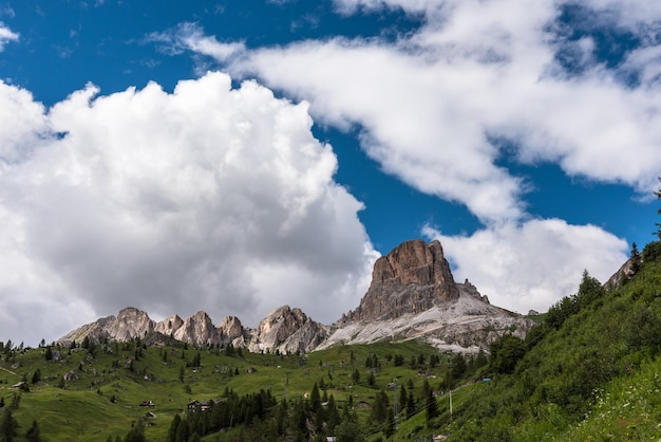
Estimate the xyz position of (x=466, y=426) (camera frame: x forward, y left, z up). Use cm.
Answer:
(5803, -1631, -2469)

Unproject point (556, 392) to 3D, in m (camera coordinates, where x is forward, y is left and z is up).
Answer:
(36.78, -17.26, -13.08)

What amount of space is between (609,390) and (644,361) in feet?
9.50

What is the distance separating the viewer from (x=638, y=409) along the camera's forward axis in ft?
80.5

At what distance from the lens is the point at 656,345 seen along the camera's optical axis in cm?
3130

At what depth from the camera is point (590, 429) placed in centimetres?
2600

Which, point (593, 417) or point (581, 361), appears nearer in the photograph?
point (593, 417)

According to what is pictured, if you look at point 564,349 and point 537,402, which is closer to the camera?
point 537,402

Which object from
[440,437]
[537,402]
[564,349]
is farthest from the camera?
[440,437]

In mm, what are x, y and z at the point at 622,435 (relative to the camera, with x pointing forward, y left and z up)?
(22922, -13866, -10155)

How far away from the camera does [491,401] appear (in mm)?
57656

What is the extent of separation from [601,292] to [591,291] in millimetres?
2446

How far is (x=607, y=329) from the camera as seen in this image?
44594 millimetres

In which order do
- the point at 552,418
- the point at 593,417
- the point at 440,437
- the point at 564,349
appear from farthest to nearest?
the point at 440,437 → the point at 564,349 → the point at 552,418 → the point at 593,417

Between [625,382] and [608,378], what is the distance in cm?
307

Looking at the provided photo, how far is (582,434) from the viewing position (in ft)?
86.2

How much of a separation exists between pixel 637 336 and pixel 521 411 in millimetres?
14478

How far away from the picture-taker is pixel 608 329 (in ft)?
145

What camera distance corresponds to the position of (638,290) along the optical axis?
47.4 meters

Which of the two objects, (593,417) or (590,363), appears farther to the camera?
(590,363)

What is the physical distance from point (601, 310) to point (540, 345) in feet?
66.8

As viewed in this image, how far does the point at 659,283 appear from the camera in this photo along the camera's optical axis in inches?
1729

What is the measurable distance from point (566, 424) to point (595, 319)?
2419cm
